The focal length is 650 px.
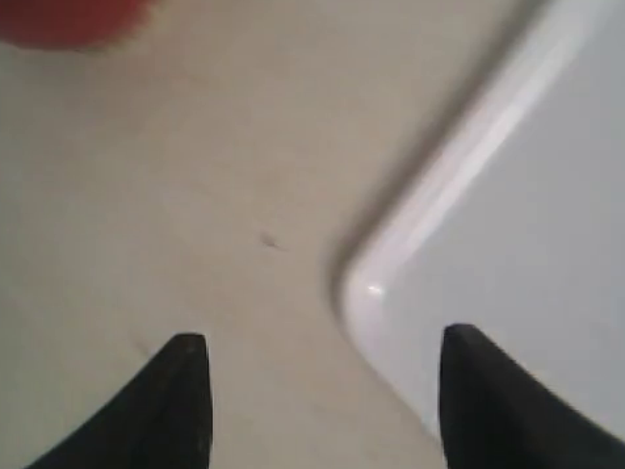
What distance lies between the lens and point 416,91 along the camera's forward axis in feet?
1.004

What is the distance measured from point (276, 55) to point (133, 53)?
0.096 meters

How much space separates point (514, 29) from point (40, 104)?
28.9 cm

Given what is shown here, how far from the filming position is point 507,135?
287 millimetres

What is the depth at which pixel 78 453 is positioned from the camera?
8.0cm

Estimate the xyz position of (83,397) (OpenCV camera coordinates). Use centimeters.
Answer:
(-13.6, 9.6, 39.4)

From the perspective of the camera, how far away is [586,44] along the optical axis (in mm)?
273

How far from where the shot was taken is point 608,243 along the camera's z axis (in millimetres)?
271

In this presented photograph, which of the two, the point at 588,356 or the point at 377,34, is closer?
the point at 588,356

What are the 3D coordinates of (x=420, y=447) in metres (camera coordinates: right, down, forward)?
(0.050, 0.098, 0.306)

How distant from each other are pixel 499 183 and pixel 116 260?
22.4 centimetres

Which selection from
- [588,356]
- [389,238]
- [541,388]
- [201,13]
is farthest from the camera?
[201,13]

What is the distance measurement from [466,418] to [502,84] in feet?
0.707

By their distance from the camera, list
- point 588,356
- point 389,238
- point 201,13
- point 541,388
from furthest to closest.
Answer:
point 201,13 → point 389,238 → point 588,356 → point 541,388

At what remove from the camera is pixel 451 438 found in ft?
0.373

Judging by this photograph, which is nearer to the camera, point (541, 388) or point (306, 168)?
point (541, 388)

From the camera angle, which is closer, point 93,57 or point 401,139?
point 401,139

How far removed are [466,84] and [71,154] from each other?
243 millimetres

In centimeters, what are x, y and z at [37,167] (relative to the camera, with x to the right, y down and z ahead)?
(-17.4, -4.3, 41.0)

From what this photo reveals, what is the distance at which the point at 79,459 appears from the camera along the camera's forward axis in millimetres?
79

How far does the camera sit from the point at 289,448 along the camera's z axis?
0.335m

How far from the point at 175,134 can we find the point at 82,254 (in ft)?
0.318

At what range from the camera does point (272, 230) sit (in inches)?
13.40
